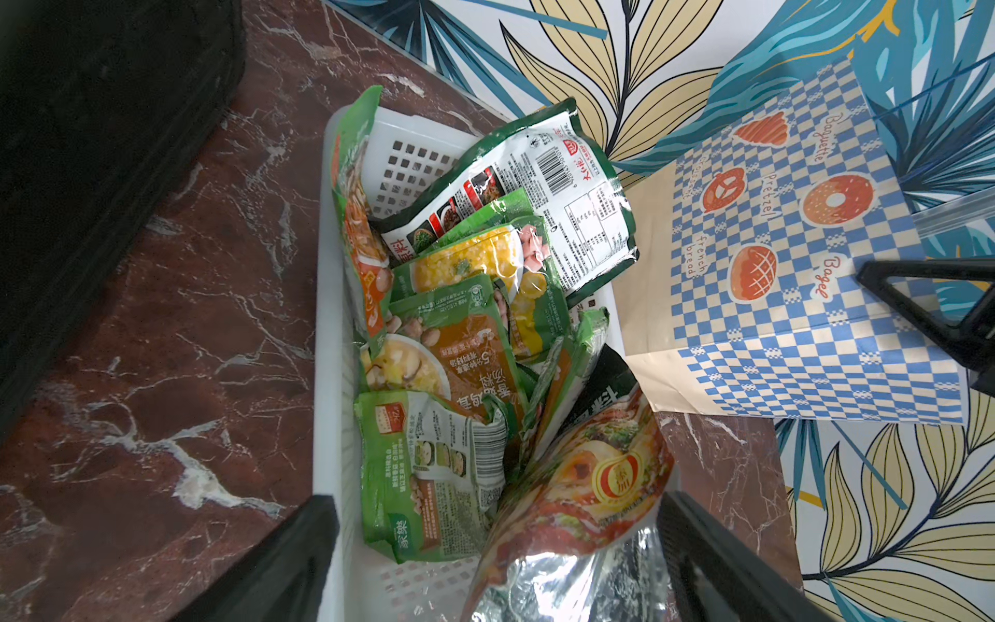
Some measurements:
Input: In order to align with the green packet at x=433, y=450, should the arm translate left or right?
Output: left
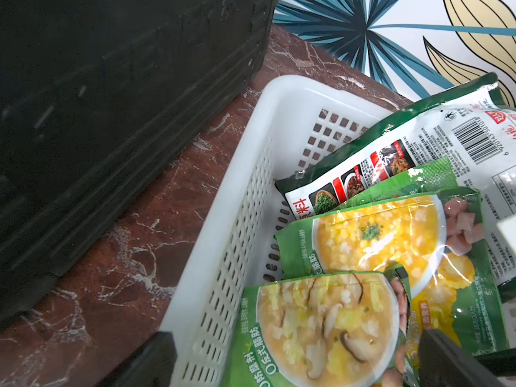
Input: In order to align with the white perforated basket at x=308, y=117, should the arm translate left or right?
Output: right
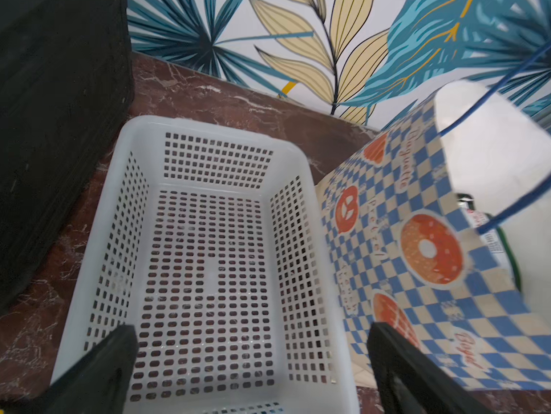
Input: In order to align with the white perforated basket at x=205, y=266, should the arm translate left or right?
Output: left
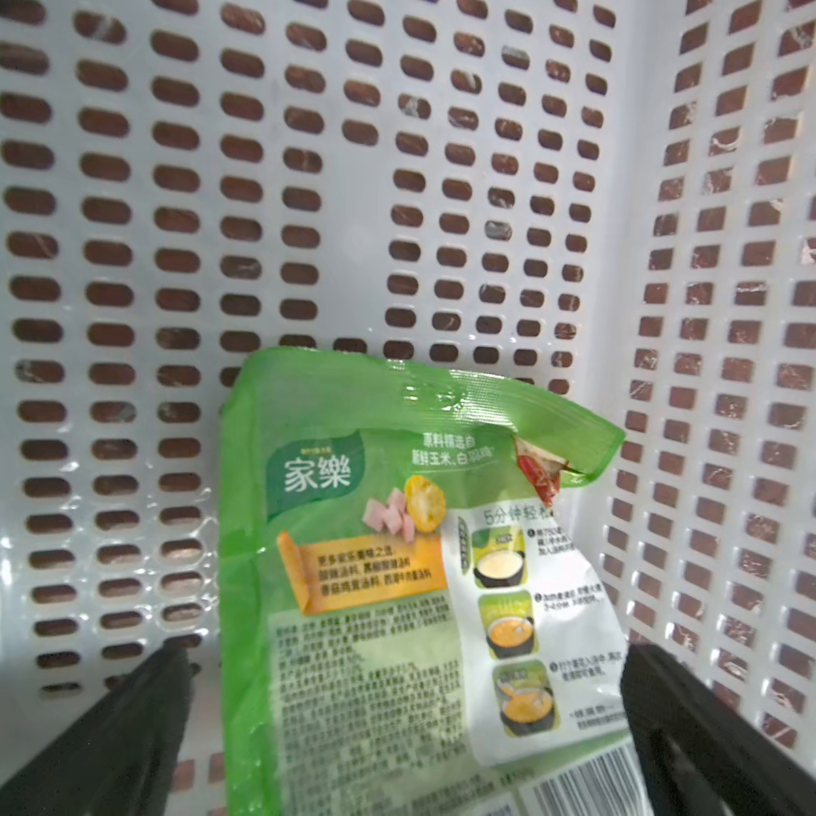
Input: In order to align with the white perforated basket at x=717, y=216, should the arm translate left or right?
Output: right
